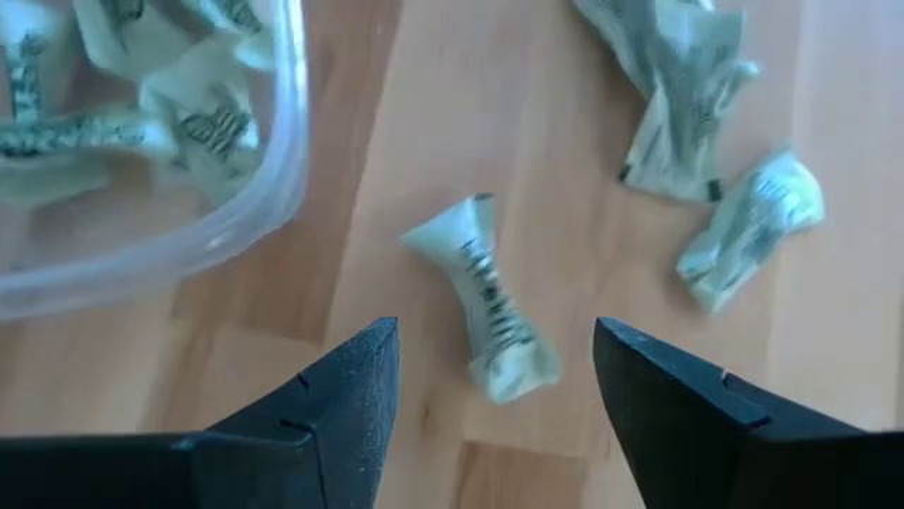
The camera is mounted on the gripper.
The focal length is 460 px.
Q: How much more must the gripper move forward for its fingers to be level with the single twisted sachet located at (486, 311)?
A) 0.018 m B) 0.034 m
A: A
